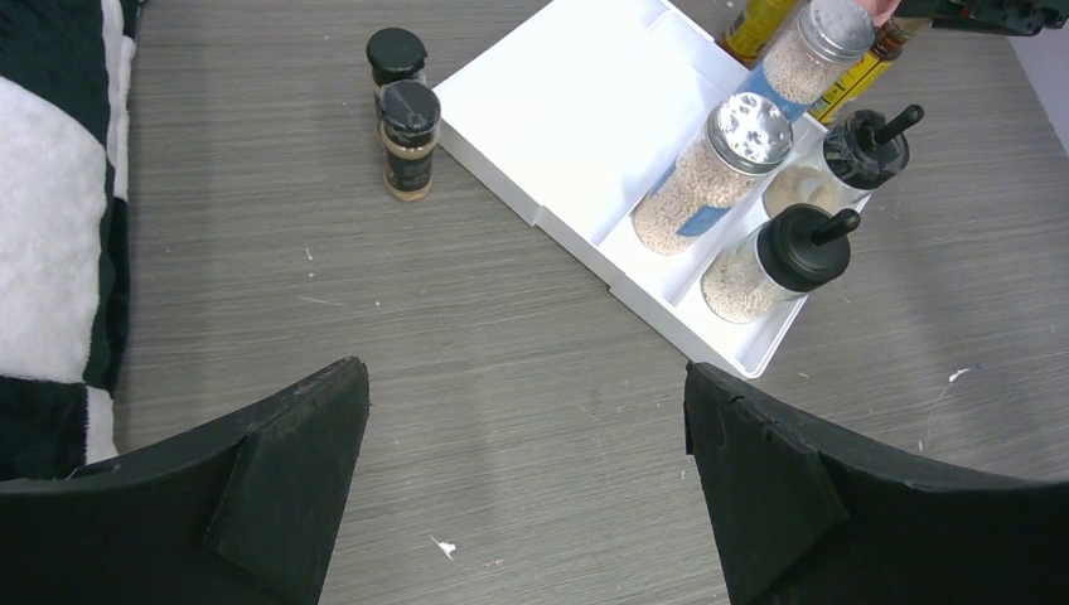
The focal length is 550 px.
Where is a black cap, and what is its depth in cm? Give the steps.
Position in the image: (803, 245)
Edge pixels: (756, 243), (850, 253)
Span in the image = sqrt((850 - 756)**2 + (253 - 243)**2) = 95 px
Physical span ~ 6.5 cm
Depth = focal length * physical span / span in the image = 550 * 6.5 / 95 = 37.6 cm
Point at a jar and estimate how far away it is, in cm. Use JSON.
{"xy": [736, 150], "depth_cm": 35.1}
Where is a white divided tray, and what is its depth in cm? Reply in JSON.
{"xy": [576, 106], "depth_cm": 51.8}
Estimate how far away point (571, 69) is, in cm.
53.0
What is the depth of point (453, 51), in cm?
51.4
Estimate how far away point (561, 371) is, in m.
0.439
